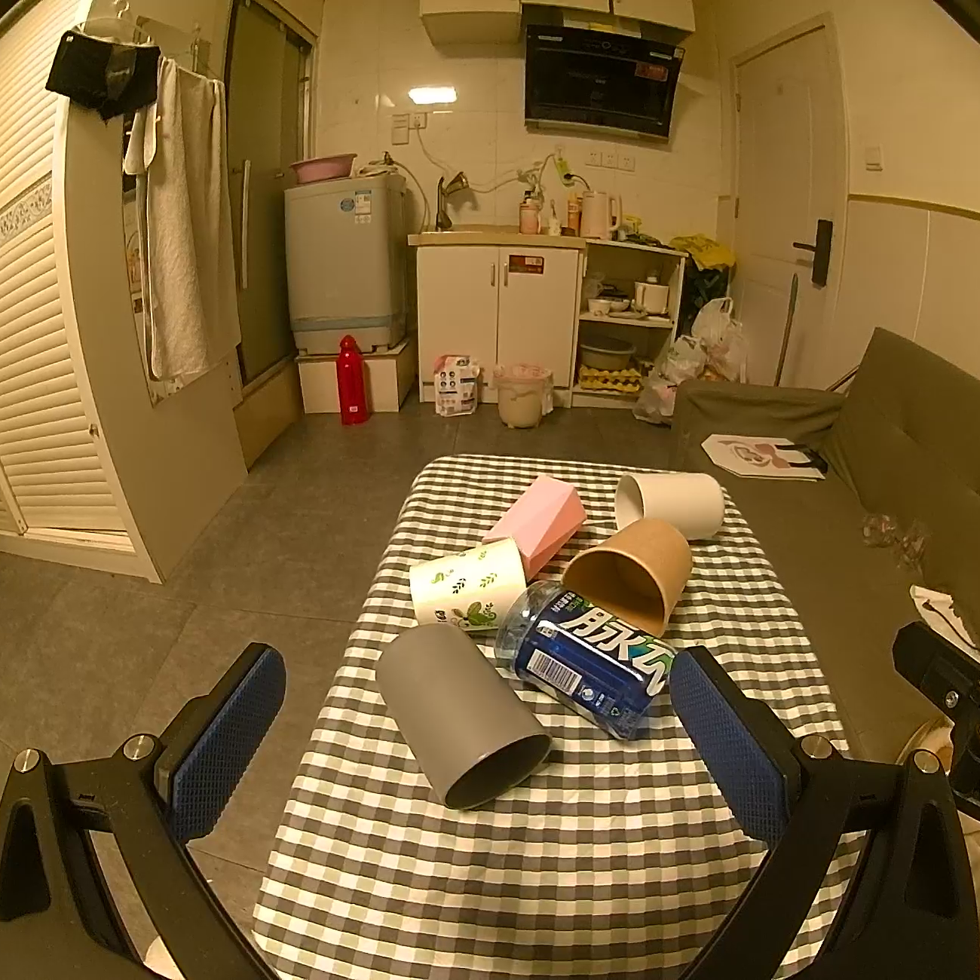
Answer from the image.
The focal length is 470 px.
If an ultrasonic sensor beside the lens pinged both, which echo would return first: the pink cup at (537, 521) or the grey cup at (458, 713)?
The grey cup
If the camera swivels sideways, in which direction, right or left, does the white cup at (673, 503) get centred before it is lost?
Right
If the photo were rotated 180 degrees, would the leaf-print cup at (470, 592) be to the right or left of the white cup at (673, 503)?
Right
